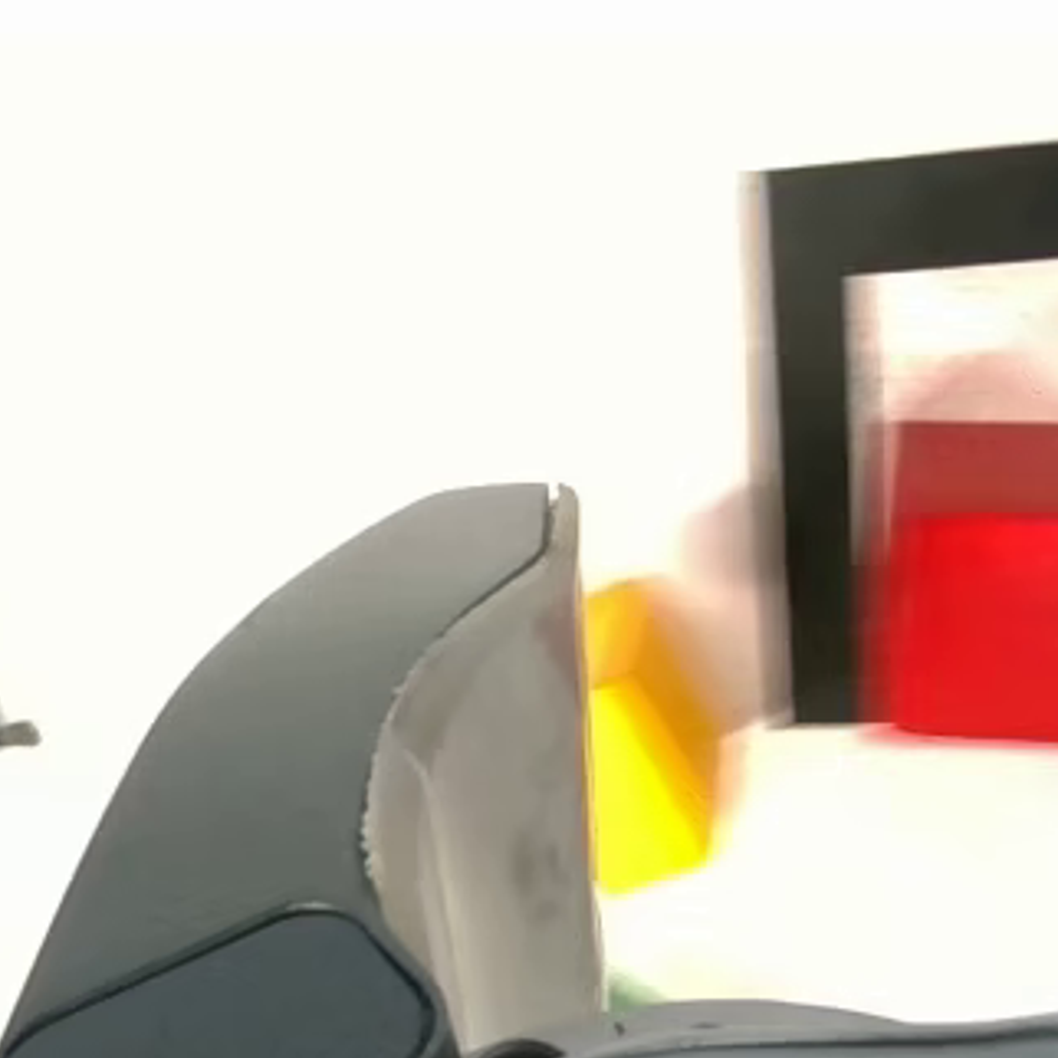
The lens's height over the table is 0.22 meters.
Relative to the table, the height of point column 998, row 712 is 0.04 meters.
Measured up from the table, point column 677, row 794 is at 0.03 meters.
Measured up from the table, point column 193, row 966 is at 0.17 meters.
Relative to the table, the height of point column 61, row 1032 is 0.18 meters.
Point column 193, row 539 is 0.00 meters above the table.
